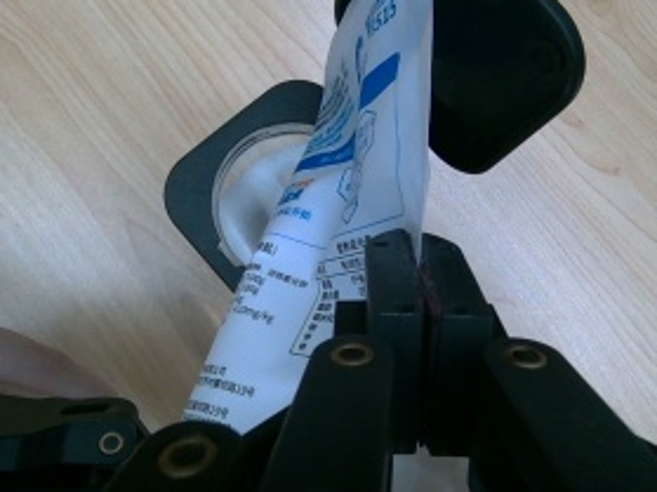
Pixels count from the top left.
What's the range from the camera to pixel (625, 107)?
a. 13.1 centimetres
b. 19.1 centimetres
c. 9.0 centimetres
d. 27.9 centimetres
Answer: d
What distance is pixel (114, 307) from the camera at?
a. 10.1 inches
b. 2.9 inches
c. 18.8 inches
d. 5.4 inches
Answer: a
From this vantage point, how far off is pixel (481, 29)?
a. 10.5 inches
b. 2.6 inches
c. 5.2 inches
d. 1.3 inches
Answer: c
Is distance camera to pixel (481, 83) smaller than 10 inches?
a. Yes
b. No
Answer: a
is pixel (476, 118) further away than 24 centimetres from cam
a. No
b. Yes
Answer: a
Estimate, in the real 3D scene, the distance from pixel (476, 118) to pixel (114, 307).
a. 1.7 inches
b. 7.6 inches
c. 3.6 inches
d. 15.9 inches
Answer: b
